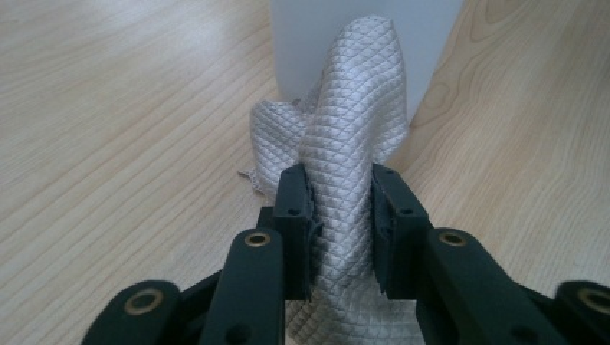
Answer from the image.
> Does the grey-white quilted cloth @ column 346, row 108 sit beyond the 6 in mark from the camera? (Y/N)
N
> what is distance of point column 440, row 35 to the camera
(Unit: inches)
5 in
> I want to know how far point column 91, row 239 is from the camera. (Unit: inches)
6 in
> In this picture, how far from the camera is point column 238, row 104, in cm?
19 cm
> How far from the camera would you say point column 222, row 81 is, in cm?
20 cm
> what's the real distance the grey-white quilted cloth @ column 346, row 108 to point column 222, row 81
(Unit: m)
0.13 m
